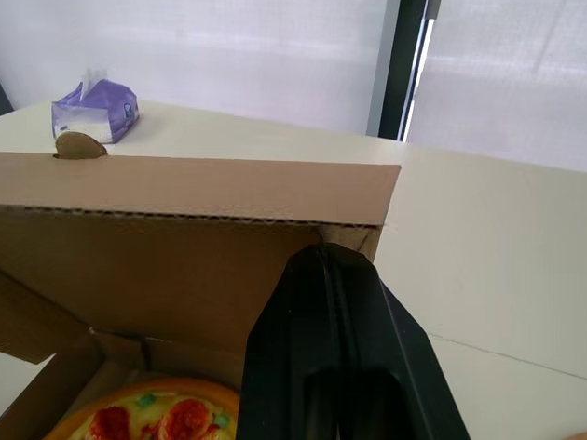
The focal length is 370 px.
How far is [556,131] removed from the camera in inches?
27.46

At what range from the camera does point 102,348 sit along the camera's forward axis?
256mm

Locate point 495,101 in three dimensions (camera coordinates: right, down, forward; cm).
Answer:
(39.5, -23.2, 70.9)

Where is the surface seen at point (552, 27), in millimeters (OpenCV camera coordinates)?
(438, -325, 610)

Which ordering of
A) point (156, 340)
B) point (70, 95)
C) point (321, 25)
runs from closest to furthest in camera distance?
point (156, 340), point (70, 95), point (321, 25)

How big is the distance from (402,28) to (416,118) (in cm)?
19.0

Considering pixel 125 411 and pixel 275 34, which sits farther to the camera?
pixel 275 34

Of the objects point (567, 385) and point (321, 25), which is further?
point (321, 25)

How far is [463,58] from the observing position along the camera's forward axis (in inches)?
27.22

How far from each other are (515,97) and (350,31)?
13.52 inches

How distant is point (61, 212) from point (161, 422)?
17.2cm

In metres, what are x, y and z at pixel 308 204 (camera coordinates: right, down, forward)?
(0.004, -0.004, 0.090)

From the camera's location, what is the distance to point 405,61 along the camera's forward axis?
0.680 m

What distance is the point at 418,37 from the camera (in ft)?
2.139

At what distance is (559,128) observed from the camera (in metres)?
0.693

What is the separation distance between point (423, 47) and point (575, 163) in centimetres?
37.9

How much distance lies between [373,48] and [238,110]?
13.31 inches

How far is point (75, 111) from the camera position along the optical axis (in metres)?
0.574

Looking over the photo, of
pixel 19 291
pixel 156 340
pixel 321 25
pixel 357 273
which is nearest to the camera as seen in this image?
pixel 357 273

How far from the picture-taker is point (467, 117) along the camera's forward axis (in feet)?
2.438

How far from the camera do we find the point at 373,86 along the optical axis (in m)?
0.768

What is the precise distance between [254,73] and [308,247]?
820mm
